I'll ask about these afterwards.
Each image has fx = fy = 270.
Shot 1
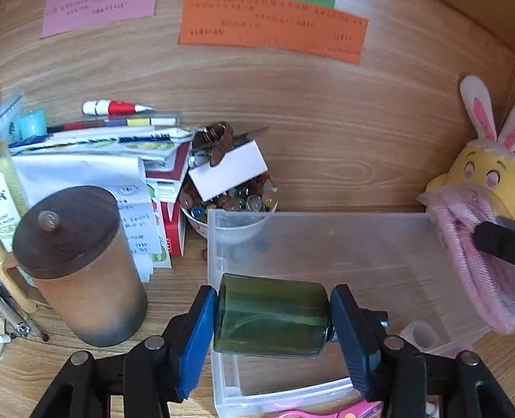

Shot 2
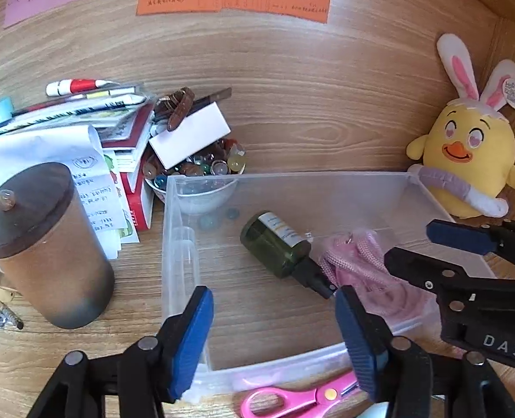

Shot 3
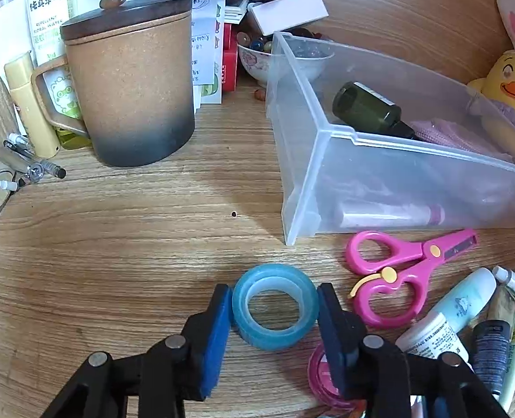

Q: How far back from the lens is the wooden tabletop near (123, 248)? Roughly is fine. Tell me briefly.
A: About 0.14 metres from the camera.
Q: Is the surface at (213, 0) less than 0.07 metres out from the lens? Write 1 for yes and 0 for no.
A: 0
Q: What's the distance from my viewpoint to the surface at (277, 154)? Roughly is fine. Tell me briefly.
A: It's about 0.20 metres away.
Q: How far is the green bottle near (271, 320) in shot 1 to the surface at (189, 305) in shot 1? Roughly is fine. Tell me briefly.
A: That's roughly 0.16 metres.
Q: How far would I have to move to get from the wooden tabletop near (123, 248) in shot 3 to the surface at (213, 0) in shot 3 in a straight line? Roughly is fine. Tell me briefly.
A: Straight line: 0.19 metres.
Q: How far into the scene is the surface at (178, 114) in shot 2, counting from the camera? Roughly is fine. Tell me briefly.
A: Looks like 0.21 metres.
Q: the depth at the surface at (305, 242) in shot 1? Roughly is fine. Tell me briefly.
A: About 0.27 metres from the camera.
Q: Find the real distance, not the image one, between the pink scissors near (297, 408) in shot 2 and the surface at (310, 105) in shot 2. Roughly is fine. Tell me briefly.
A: Looks like 0.32 metres.
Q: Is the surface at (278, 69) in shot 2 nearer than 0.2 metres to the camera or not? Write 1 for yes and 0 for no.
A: 0
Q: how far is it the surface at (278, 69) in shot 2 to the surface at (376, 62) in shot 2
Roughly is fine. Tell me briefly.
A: I'd say 0.13 metres.
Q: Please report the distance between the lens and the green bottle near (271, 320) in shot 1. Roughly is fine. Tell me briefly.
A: I'd say 0.11 metres.
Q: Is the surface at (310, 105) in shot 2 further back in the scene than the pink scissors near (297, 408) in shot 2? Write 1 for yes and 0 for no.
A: 1
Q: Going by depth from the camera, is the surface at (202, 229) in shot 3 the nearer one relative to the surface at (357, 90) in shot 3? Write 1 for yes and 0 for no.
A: 1
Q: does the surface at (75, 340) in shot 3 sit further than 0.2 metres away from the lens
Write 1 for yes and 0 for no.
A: 0
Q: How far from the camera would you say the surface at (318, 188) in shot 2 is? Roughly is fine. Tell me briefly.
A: The surface at (318, 188) in shot 2 sits about 0.25 metres away.
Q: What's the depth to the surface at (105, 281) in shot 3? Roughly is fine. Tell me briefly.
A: Maybe 0.13 metres.
